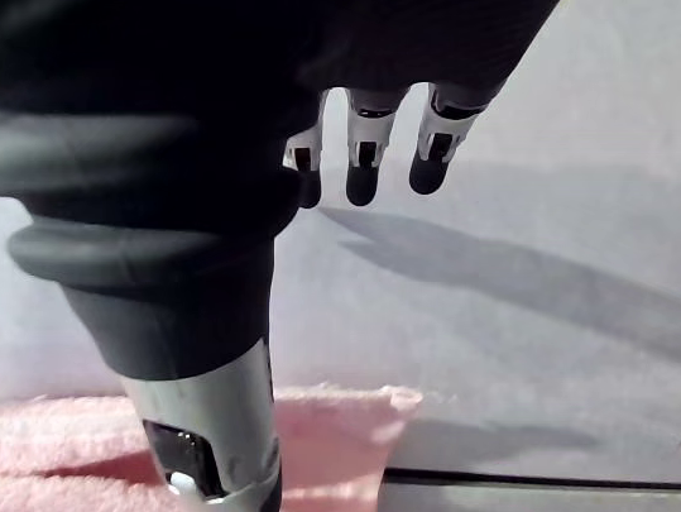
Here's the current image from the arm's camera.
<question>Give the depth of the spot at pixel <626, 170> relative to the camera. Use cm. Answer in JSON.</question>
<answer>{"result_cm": 23.8}</answer>
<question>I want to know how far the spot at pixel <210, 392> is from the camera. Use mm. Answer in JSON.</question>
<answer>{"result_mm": 59}</answer>
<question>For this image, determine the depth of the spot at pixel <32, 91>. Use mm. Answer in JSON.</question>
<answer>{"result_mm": 43}</answer>
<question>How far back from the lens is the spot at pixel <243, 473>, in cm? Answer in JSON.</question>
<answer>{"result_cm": 6.7}</answer>
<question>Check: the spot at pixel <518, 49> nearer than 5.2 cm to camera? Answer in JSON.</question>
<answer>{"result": false}</answer>
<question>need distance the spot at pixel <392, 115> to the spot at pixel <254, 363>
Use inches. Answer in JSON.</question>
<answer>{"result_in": 4.5}</answer>
